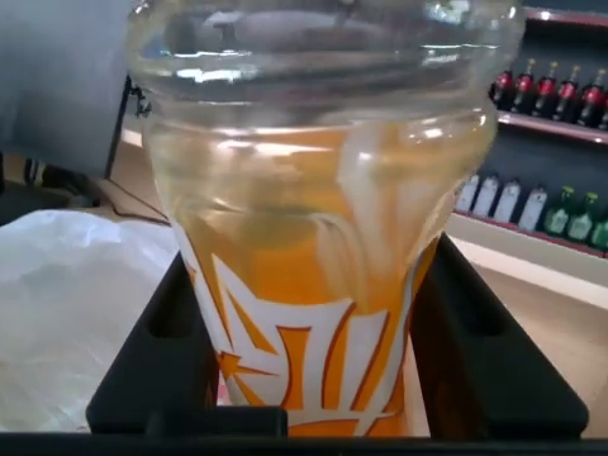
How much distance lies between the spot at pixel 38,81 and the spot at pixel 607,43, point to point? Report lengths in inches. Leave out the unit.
81.4
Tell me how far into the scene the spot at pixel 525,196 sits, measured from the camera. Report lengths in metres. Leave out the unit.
1.904
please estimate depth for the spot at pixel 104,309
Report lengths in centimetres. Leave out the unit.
42.1
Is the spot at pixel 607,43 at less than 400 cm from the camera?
Yes.
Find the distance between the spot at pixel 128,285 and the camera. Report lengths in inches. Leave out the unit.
16.5
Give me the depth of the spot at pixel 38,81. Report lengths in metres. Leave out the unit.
0.626
